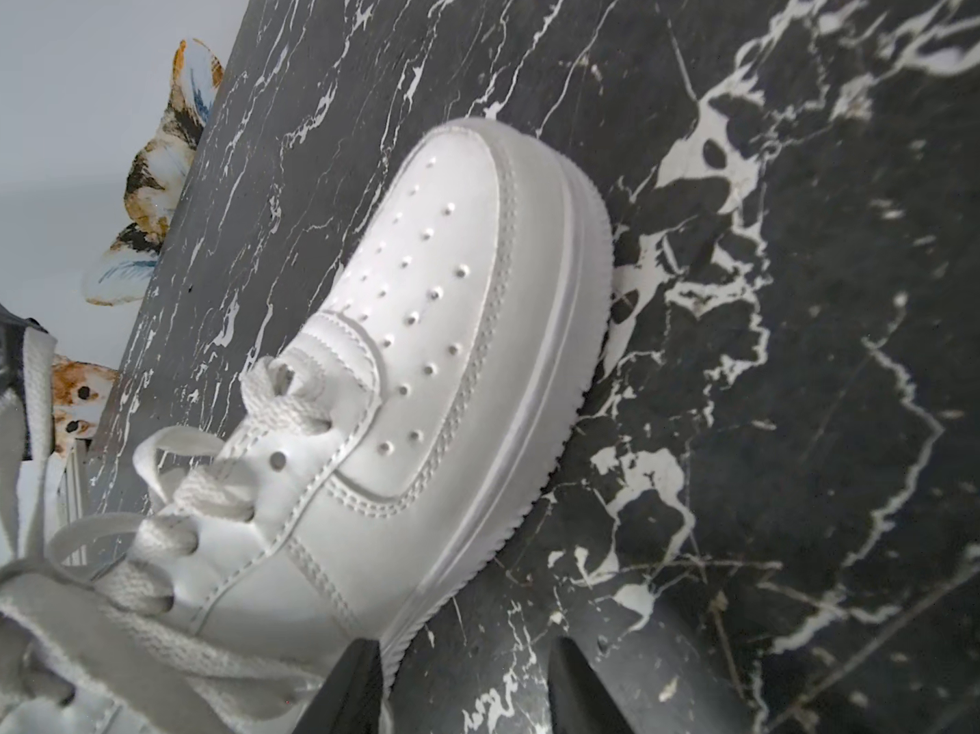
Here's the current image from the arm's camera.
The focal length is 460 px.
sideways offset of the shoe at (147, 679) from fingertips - 6.9 cm left
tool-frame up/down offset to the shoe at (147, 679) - 0.7 cm down
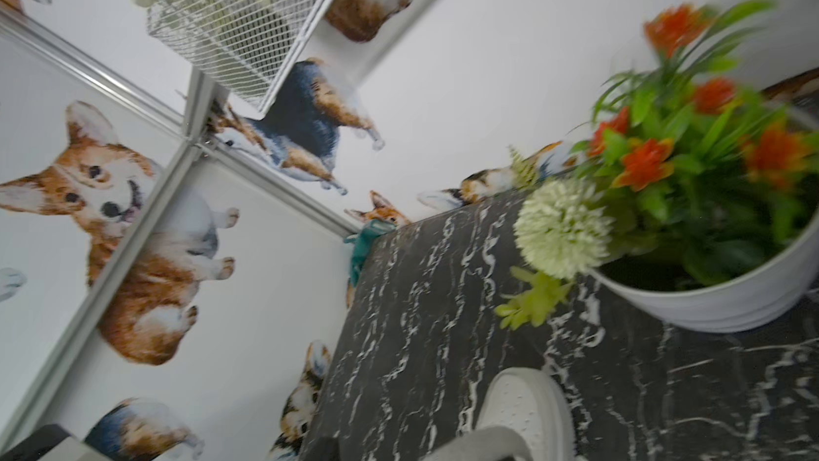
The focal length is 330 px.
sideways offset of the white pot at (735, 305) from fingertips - 19.0 cm right
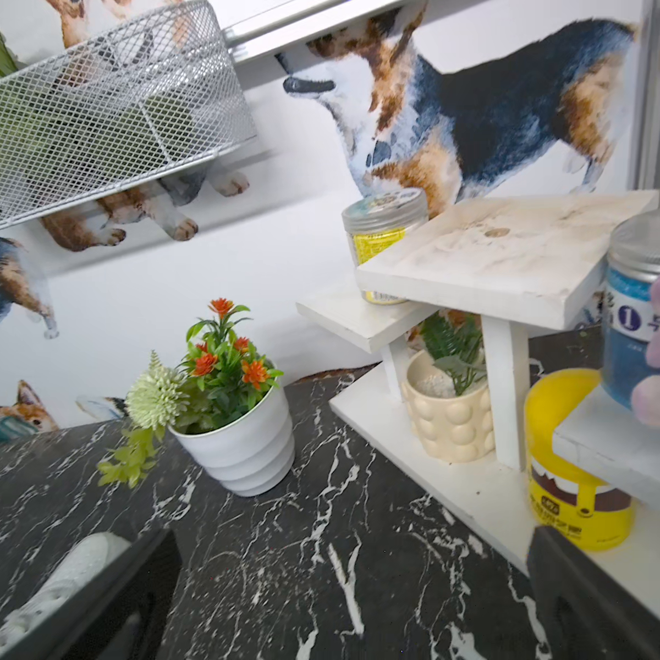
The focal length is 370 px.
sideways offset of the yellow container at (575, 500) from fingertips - 15.2 cm right
